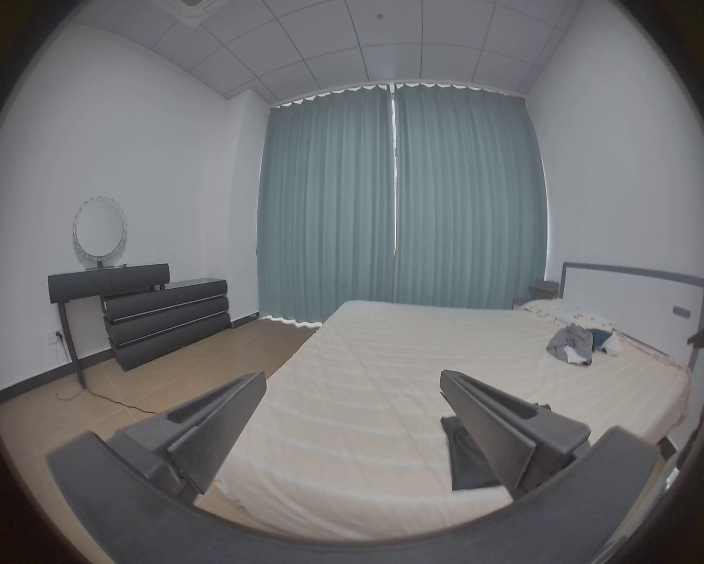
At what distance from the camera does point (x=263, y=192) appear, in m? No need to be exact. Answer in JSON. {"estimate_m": 2.13}
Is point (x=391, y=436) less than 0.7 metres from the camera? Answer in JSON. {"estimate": true}
